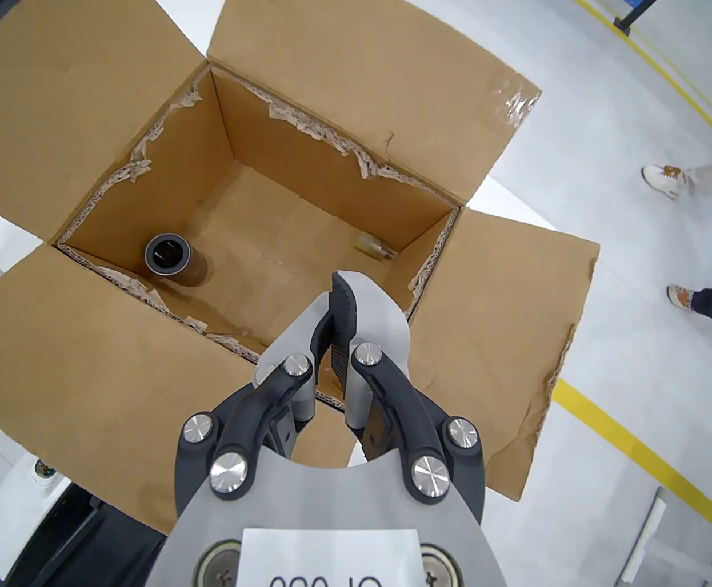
**From the camera, how far is the glossy tape scrap @ <518, 103>? In meters, please. Number only.**
0.233

**Where along the depth axis is the box @ <95, 359>, counting from the camera? In meters, please. Number only.**
0.182

**Is the distance from the camera to point <203, 278> greater than the distance to point <611, 117>?**
no

**Taking point <204, 258> as the reference, how far behind it is point <592, 29> in depth? In meters, please. Number only.**
1.239

